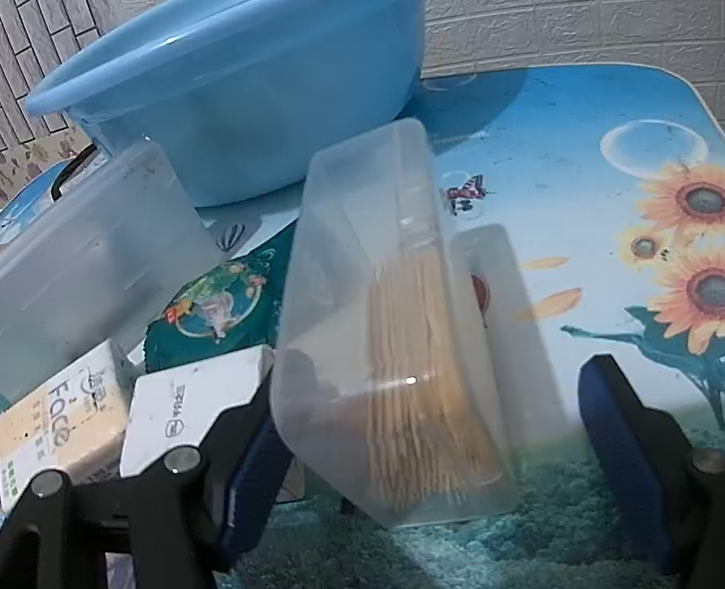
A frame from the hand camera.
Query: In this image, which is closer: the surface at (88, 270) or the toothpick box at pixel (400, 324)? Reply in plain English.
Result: The toothpick box at pixel (400, 324), I think.
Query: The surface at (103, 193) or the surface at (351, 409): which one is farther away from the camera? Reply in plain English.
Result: I'd go with the surface at (103, 193).
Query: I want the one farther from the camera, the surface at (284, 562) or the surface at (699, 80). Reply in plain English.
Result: It would be the surface at (699, 80).
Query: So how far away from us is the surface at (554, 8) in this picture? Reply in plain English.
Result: Close to 58.5 cm.
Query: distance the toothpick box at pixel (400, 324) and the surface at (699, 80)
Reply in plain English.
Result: Straight line: 79.6 cm.
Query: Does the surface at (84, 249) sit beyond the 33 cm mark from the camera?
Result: No
